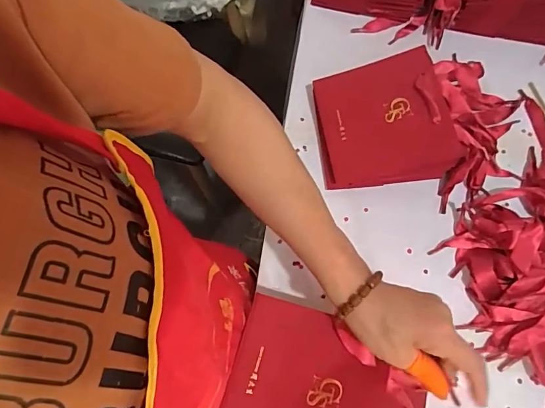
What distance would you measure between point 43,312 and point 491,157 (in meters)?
0.487

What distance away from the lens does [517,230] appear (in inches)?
16.37

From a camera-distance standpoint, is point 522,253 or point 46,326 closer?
point 46,326

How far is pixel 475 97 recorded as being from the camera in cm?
49.2

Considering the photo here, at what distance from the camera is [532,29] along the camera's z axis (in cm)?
53.2

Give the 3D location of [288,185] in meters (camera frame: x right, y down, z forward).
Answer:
(0.013, -0.014, 0.322)

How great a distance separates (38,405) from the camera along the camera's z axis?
0.147 meters

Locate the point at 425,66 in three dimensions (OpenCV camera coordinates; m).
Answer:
(0.180, -0.161, 0.480)

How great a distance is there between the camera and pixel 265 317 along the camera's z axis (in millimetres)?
393

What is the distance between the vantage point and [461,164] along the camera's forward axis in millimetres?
463

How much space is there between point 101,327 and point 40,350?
0.070ft

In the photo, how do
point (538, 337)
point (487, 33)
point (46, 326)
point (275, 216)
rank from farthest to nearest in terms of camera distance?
point (487, 33) → point (538, 337) → point (275, 216) → point (46, 326)

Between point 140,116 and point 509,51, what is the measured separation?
532 mm

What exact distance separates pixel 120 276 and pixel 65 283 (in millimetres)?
21

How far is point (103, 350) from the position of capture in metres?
0.165

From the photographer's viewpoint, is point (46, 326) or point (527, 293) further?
point (527, 293)

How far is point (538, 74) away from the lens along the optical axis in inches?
21.33

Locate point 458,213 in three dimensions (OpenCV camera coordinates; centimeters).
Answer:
(22.0, 1.2, 47.4)

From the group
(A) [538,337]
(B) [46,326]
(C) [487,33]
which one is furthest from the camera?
(C) [487,33]

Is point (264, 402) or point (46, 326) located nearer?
point (46, 326)

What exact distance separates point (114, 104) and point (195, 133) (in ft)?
0.296

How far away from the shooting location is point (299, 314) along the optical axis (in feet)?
1.288

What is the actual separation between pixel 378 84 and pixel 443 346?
12.27 inches
